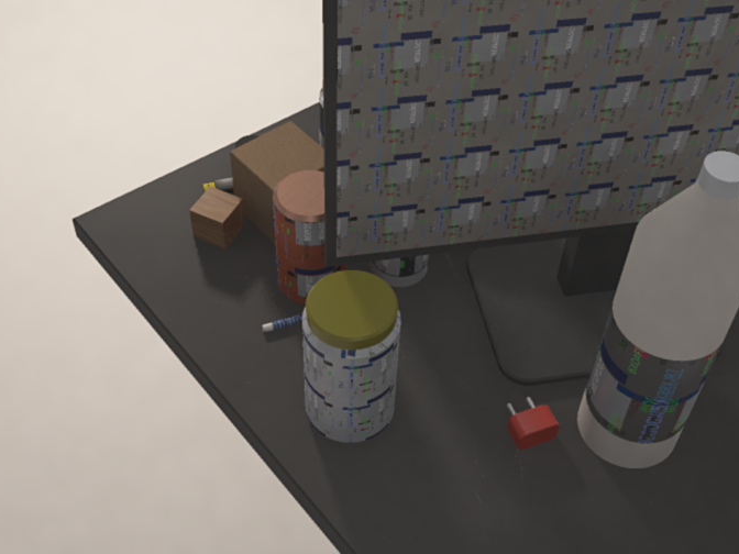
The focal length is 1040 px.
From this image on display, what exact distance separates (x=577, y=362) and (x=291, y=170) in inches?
12.86

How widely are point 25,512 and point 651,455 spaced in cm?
100.0

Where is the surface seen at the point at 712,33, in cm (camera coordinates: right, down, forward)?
(25.5, -18.2, 77.1)

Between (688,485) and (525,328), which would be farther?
(525,328)

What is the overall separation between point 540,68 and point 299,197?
0.26 meters

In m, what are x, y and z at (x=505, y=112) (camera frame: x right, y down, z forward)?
(0.104, -0.126, 0.793)

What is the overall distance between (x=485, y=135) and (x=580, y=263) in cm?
21.3

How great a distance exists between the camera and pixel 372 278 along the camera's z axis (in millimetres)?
828

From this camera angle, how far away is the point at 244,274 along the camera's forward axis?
3.350ft

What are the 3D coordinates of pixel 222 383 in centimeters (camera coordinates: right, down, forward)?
(-13.2, 9.5, 93.6)

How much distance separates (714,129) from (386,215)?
27.8 cm

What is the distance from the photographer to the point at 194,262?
103.0 cm

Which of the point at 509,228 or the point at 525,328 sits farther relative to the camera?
the point at 525,328

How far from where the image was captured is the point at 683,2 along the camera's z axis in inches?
29.29

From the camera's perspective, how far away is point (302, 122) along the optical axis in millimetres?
1172

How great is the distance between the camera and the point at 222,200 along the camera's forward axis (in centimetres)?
103.4

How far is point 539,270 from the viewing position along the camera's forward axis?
1.02 m

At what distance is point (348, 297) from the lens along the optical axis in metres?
0.81

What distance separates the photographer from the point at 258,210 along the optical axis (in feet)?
3.41

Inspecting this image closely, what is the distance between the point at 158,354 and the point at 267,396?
32.58 inches
